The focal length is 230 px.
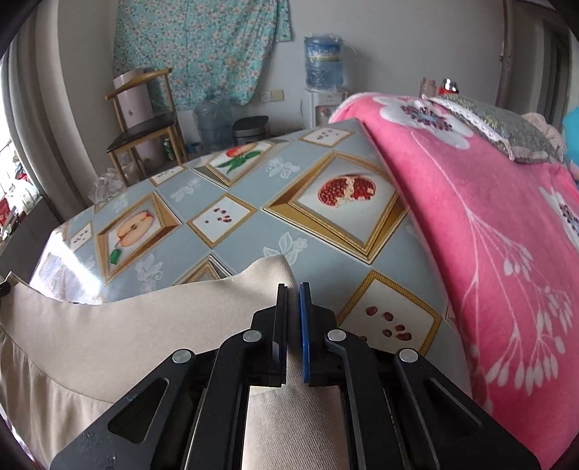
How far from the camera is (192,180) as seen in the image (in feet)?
1.140

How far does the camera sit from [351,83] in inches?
54.04

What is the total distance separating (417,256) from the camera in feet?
0.574

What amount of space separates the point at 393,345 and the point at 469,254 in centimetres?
13.0

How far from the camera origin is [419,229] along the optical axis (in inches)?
7.89

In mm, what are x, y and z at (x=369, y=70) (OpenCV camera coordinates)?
(581, -1225, 1313)

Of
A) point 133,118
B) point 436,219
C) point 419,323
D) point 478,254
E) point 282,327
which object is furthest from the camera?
point 133,118

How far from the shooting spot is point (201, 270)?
0.718 ft

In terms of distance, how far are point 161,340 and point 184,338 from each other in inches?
0.79

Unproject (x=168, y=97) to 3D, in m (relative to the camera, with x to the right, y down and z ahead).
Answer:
(-0.735, -0.825, 1.071)

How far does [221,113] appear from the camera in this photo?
1.357 metres

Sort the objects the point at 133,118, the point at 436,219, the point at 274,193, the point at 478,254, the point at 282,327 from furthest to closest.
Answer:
the point at 133,118 → the point at 274,193 → the point at 436,219 → the point at 478,254 → the point at 282,327

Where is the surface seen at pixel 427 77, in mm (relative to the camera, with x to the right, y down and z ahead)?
(1118, -1293, 1294)

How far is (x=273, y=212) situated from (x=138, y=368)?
0.664 ft

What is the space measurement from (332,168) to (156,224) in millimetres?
250

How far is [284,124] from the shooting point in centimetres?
162.4

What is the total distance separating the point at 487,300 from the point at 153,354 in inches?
10.72

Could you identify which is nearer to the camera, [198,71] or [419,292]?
[419,292]

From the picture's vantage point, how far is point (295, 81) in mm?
1397

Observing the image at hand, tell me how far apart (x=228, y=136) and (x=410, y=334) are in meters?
1.621

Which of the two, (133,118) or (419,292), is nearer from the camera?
(419,292)

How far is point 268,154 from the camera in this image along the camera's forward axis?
0.342 m

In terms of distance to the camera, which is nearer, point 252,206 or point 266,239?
point 266,239
